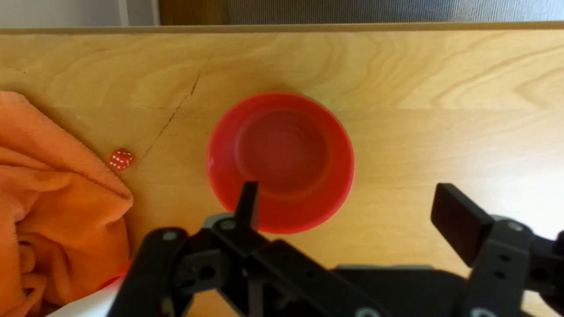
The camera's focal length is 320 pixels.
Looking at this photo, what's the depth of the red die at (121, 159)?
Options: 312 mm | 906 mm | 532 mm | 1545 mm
312 mm
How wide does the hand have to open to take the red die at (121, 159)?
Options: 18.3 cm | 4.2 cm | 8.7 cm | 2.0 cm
2.0 cm
